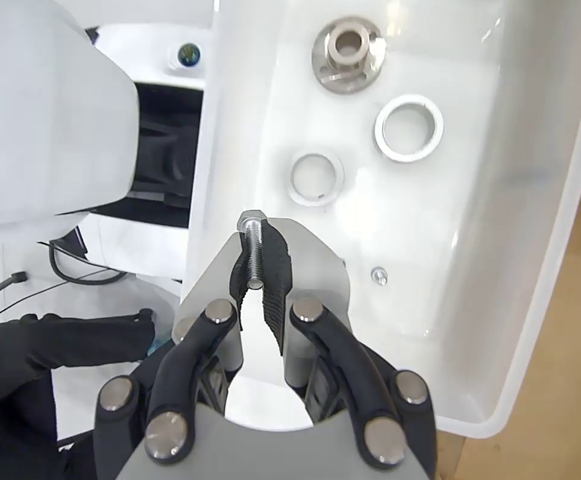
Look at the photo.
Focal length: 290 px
Of the spot at pixel x=93, y=258 and the spot at pixel x=234, y=287, the camera is farther from the spot at pixel x=93, y=258.
Of the spot at pixel x=515, y=344 and the spot at pixel x=36, y=258, the shallower in depth is the spot at pixel x=515, y=344.
From the viewpoint of this photo, the spot at pixel x=533, y=366 is 23 centimetres away.
